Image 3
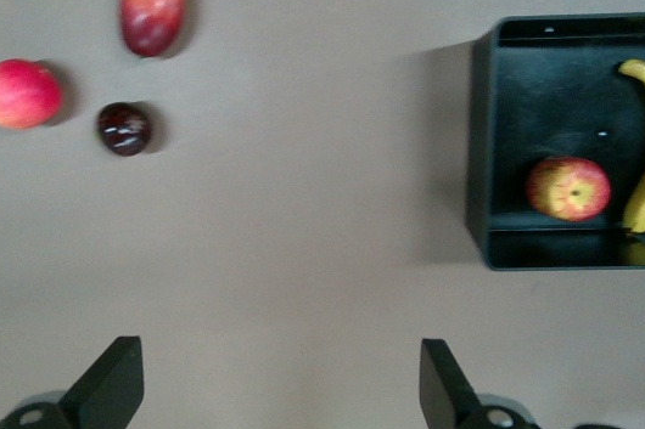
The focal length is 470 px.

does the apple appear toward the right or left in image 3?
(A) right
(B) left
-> (A)
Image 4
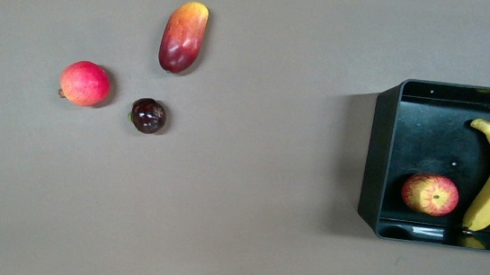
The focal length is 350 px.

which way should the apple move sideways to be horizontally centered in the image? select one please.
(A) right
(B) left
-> (B)
